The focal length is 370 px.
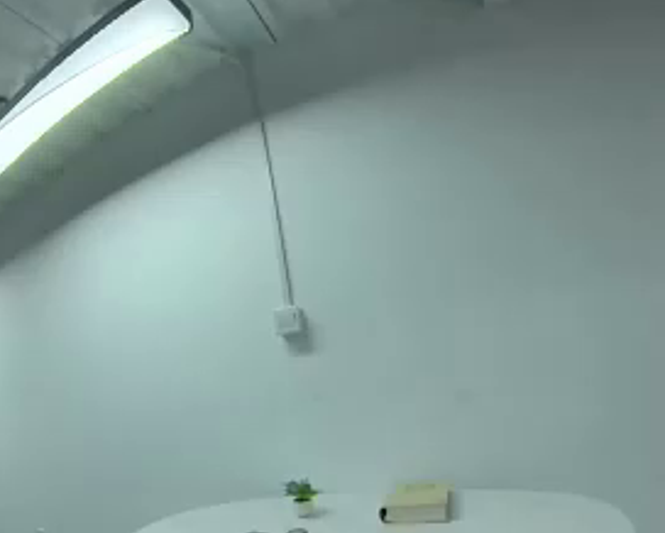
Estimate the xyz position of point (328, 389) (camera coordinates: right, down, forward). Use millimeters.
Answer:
(-5, 399, 1162)

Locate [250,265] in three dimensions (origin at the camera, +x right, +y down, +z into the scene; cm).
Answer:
(-30.4, -1.1, 137.8)

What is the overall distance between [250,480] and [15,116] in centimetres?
168.9

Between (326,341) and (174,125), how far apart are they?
51.41 inches

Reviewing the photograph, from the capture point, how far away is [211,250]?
4.766ft

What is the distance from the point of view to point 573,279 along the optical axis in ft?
3.452

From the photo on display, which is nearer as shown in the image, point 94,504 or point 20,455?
point 94,504

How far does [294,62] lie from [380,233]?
902mm

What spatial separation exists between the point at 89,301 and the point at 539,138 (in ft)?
6.663

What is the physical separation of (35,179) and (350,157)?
6.927 feet

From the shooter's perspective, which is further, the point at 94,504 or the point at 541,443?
the point at 94,504

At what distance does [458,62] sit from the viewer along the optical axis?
135.8 cm

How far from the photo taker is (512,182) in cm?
118.5

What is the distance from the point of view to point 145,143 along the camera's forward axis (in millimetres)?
1765

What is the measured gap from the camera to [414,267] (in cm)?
119.9

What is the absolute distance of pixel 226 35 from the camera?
62.24 inches

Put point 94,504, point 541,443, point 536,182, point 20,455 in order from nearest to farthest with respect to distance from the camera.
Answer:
point 541,443
point 536,182
point 94,504
point 20,455

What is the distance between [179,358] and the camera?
1367mm

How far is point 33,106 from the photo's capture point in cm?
114.0

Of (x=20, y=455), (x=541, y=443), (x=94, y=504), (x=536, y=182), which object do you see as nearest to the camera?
(x=541, y=443)

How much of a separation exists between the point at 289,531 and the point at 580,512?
672 millimetres

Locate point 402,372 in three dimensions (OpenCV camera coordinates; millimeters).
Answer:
(222, 321, 1116)
